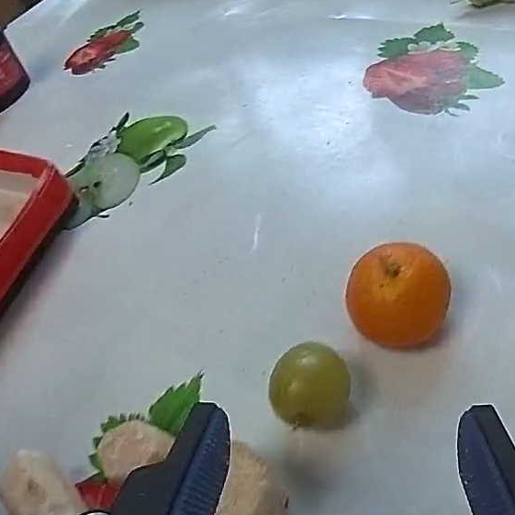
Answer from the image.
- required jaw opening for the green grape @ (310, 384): 2.7 cm
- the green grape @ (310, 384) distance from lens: 17.0 cm
